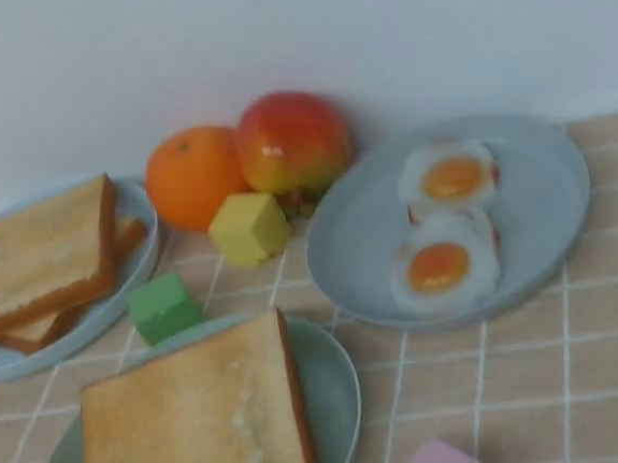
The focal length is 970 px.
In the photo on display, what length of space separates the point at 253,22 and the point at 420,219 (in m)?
0.172

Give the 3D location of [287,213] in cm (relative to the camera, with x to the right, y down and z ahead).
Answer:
(-1.5, -1.3, 70.3)

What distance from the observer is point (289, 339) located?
556 millimetres

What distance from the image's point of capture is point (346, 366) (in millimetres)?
559

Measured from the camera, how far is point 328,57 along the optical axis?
0.673 m

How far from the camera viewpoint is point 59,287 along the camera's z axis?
2.284 feet

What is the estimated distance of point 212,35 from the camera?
2.240ft

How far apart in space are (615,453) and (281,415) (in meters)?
0.172

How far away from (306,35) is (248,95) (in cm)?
7.0

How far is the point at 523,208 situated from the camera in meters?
0.621

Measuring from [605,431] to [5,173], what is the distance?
538mm

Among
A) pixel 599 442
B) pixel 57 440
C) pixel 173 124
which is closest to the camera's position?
pixel 599 442

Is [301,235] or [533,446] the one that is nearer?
[533,446]

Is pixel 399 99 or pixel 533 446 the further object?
pixel 399 99

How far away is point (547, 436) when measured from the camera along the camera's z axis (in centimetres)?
48.7

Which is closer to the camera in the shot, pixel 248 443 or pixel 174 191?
pixel 248 443

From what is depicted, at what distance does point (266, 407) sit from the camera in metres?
0.518

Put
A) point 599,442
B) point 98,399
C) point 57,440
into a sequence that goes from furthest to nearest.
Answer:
point 57,440, point 98,399, point 599,442

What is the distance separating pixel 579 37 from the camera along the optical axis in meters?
0.618

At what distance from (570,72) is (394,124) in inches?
5.24

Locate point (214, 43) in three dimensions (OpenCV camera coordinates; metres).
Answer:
(-0.063, -0.128, 0.687)

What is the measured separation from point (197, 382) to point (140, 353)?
0.134 metres

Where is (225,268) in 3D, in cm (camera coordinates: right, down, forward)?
(-5.8, 2.6, 70.5)
